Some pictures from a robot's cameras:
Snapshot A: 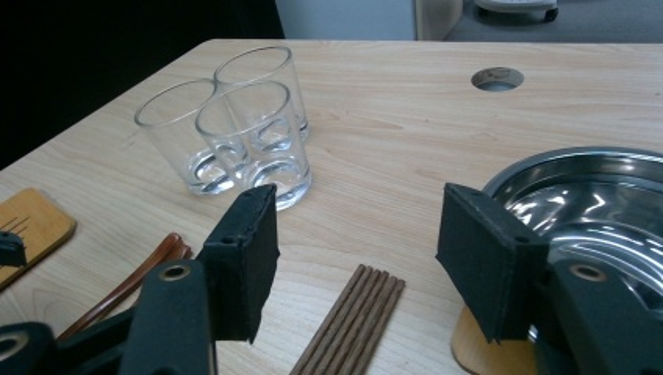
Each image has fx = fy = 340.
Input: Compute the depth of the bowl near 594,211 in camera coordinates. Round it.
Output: 0.2 m
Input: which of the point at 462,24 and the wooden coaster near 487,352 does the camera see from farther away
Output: The point at 462,24
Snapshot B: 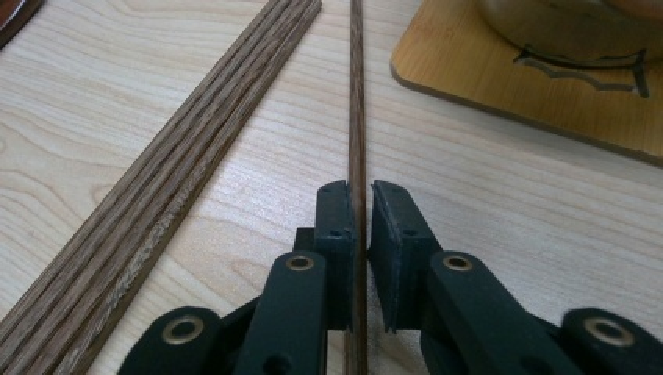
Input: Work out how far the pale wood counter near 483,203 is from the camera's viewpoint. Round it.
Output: 0.1 m
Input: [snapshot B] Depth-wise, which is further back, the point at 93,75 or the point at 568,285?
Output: The point at 93,75
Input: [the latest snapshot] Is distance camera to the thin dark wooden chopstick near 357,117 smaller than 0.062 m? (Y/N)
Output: N
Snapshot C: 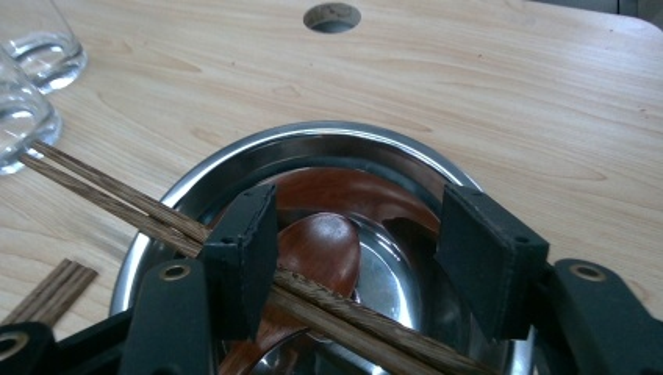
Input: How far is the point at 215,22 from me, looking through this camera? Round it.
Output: 0.3 m
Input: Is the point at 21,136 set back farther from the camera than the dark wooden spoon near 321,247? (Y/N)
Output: Y
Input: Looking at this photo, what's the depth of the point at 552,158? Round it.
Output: 0.2 m
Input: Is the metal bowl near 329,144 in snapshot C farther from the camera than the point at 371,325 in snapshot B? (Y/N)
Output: Y
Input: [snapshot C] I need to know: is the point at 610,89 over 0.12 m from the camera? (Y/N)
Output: Y
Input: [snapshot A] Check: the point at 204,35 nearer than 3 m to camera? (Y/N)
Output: Y
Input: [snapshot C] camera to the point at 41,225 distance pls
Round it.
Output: 0.2 m
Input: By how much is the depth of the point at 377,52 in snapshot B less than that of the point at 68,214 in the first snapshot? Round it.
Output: 0.2 m
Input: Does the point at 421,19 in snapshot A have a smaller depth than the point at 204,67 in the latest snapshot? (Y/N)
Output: N
